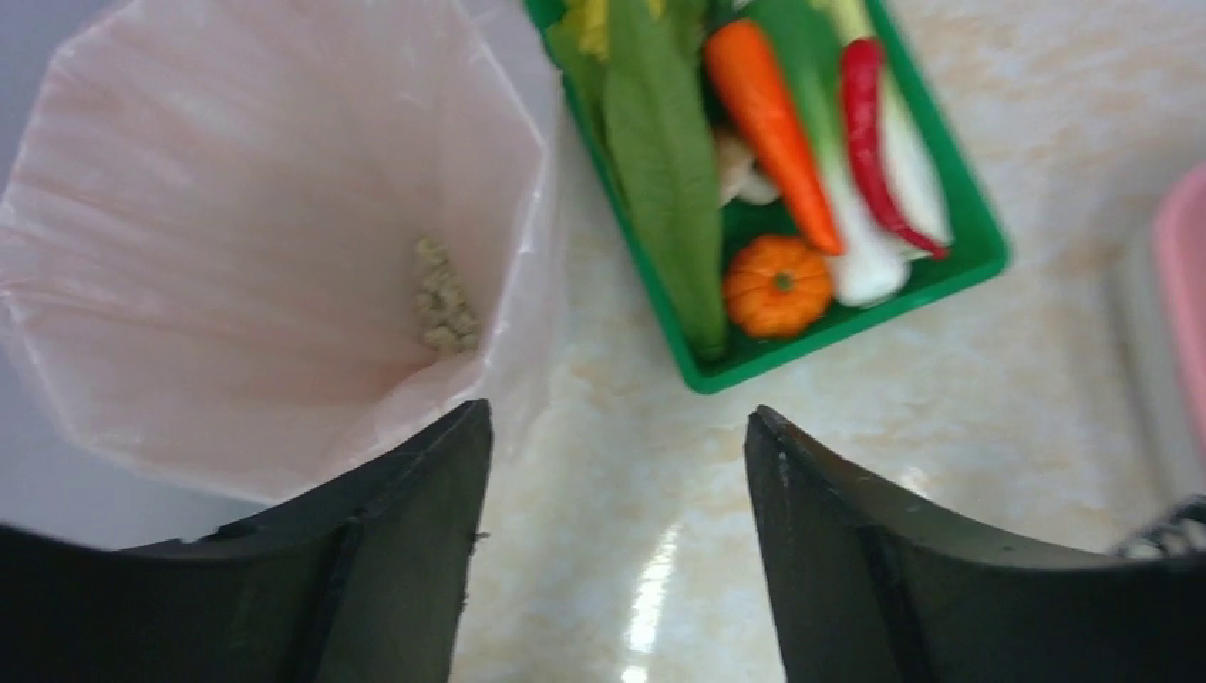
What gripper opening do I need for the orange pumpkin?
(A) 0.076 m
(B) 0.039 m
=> (A)
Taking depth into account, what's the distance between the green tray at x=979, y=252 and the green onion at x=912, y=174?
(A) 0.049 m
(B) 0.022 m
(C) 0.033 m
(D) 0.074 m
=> (D)
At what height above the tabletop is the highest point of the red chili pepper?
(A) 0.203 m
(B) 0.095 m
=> (B)
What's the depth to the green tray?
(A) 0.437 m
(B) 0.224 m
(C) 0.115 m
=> (A)
